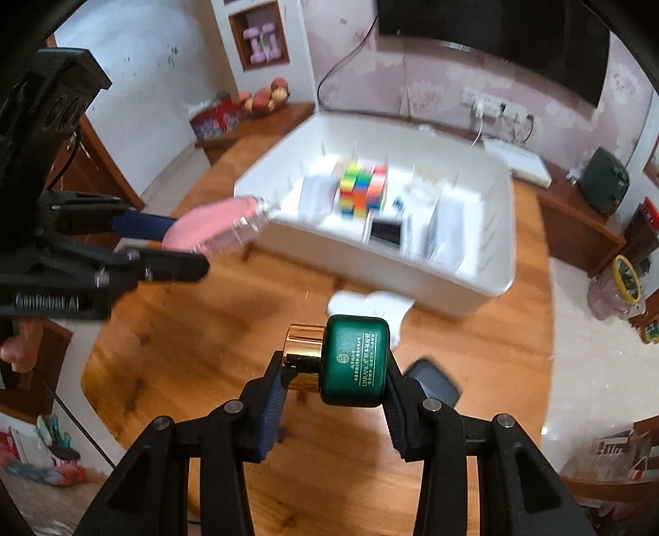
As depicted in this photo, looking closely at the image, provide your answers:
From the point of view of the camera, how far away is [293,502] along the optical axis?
0.599ft

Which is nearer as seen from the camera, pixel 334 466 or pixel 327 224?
pixel 334 466

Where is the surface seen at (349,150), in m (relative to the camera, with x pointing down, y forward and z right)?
(-0.240, 0.385, 0.026)

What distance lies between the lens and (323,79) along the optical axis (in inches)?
38.12

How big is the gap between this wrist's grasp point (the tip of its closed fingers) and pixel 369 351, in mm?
41

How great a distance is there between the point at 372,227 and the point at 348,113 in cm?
120.0

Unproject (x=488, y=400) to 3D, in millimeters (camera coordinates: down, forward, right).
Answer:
(113, 210, 160)

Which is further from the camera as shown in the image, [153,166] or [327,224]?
[153,166]

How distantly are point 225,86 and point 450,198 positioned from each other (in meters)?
2.589

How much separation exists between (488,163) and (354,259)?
259mm

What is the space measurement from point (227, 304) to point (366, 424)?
209 millimetres

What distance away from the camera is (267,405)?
0.246 ft

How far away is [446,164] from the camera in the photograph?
1.069 feet

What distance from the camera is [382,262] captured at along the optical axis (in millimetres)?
223

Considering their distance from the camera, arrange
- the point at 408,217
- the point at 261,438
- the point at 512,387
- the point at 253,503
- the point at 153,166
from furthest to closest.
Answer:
the point at 153,166, the point at 408,217, the point at 512,387, the point at 253,503, the point at 261,438

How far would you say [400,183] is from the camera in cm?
36.2

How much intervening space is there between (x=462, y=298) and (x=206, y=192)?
0.453m

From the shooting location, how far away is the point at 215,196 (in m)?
0.401

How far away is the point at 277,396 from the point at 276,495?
195 millimetres

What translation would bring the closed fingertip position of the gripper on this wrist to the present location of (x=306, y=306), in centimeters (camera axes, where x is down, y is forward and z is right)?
(-1.9, 15.3, -3.1)

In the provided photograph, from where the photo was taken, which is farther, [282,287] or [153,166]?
[153,166]

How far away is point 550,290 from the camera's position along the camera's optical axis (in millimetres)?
255

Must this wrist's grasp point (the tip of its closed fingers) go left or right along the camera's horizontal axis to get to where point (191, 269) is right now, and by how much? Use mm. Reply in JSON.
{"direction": "left", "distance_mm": 80}

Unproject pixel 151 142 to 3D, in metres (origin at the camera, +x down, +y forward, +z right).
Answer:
(-1.219, 1.406, -1.484)

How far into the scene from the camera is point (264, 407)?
0.074 metres

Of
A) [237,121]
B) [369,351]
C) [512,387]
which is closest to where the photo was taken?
[369,351]

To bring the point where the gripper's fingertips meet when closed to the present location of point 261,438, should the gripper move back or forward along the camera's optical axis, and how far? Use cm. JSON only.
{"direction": "back", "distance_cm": 6.5}
